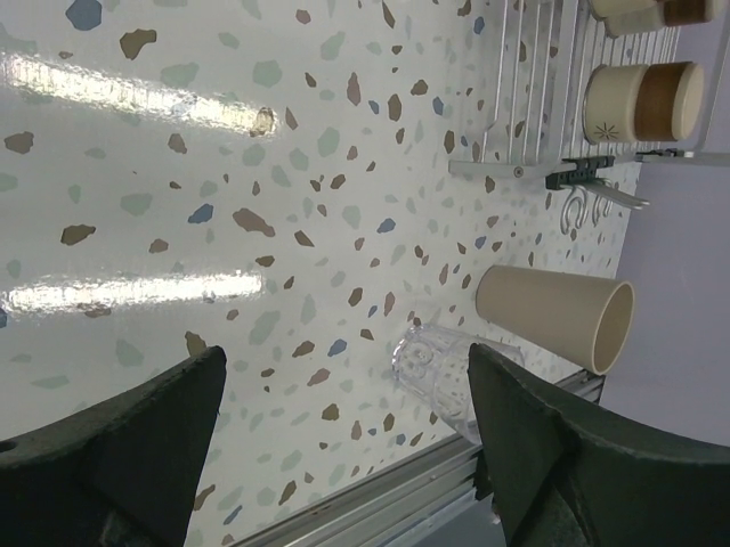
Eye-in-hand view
**Question:** Within the frame, could more equal-width items be lined up side by side to the right of the beige cup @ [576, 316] than to its left?
**Answer:** no

**Question:** Nudging the beige cup so it sits nearer the image's vertical centre line means moving it which way, left or right?
**Answer:** left

